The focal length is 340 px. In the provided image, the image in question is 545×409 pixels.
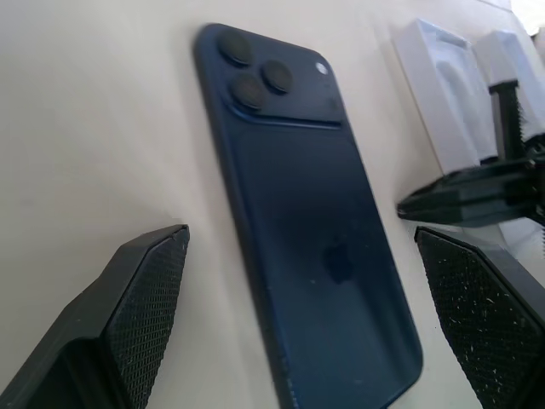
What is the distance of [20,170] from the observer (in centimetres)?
8.3

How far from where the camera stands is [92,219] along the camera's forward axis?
0.088m

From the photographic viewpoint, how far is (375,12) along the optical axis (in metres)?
0.241

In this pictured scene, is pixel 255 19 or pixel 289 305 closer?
pixel 289 305

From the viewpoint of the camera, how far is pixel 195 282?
3.97 inches

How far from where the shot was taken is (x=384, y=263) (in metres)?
0.148

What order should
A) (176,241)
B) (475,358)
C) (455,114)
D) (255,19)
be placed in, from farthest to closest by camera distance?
(455,114) → (255,19) → (176,241) → (475,358)

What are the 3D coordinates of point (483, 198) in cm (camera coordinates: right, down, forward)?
(10.9, -0.4, 17.1)

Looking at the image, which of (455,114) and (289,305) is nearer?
(289,305)

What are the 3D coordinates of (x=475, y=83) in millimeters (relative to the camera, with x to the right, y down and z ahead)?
(178, -107, 290)

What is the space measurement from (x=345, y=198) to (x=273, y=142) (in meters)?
0.041

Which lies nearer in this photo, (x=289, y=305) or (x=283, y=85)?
(x=289, y=305)

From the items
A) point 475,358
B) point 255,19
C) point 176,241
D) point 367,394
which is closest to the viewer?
point 475,358

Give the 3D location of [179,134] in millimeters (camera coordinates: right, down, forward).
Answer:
(-31, -24, 113)

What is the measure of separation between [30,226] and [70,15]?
0.067m

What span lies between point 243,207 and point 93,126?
5.1cm

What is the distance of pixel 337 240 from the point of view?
0.135m

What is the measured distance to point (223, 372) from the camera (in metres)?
0.097

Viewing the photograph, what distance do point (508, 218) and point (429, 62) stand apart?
12.0 cm

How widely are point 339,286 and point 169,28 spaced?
0.378 feet

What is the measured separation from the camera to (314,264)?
12.3 centimetres

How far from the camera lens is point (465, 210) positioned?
17.1 centimetres

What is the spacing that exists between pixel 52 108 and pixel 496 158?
240mm
